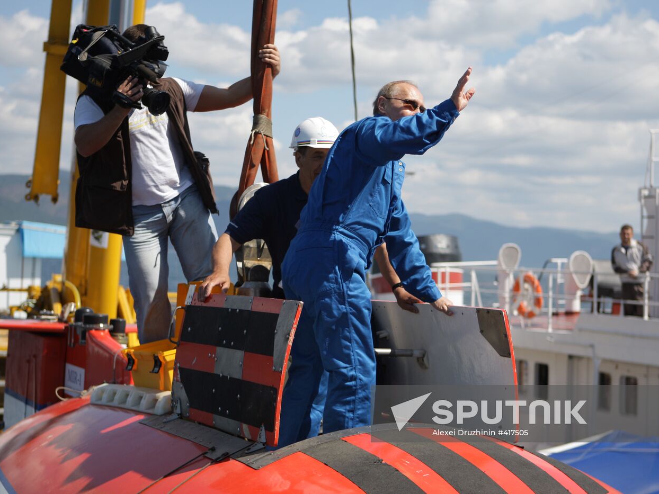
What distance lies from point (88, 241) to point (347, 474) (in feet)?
14.5

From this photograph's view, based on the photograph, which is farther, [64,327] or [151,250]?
[64,327]

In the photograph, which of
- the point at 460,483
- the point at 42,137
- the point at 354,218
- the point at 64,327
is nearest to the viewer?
the point at 460,483

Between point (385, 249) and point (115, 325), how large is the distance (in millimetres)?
2311

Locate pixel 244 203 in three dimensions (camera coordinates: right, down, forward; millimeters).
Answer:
(-485, -248, 4401)

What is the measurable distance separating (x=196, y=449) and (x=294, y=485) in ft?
1.97

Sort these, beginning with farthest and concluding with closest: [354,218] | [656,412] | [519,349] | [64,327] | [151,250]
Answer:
[519,349]
[656,412]
[64,327]
[151,250]
[354,218]

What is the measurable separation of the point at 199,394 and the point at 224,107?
7.70 feet

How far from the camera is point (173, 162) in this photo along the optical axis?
14.9 ft

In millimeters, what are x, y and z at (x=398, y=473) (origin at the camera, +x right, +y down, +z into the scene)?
(226, 748, 2535)

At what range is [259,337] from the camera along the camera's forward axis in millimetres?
2796

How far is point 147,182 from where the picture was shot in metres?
4.40

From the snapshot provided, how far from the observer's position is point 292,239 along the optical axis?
347 cm

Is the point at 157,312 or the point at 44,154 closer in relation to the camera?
the point at 157,312

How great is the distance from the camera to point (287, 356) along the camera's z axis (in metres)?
2.66

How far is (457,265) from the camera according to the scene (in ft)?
64.5

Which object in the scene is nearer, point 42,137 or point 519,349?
point 42,137

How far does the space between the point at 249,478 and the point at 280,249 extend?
4.92 feet

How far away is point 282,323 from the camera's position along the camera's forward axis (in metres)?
2.69

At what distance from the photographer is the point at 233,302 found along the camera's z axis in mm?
3035

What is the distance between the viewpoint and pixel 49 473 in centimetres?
331

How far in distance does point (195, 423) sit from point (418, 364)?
1071mm

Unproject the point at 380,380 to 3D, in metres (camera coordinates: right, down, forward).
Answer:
(0.26, 0.68, 3.90)
